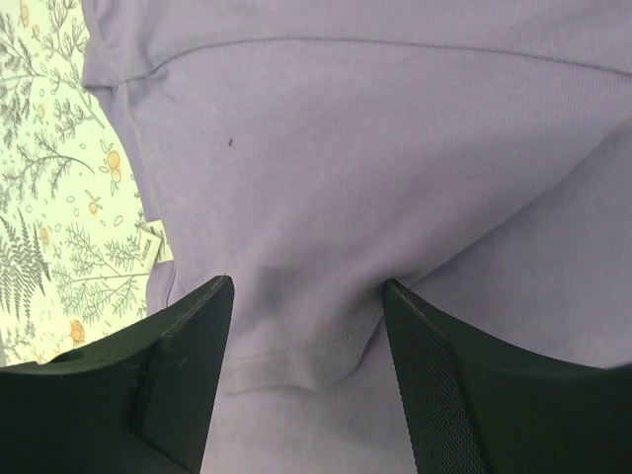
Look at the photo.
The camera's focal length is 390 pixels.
| the point at <215, 82> distance from viewpoint | 19.3 centimetres |
| the point at <392, 309> depth (from camera) | 12.9 centimetres |
| camera-to-point at <449, 172> distance | 13.6 centimetres |
| distance between the point at <215, 82> and the point at <582, 49> | 15.2 centimetres |
| viewer distance to the point at <582, 49> | 11.3 centimetres |
| camera-nearest of the point at <577, 185> and the point at <144, 116> | The point at <577, 185> |
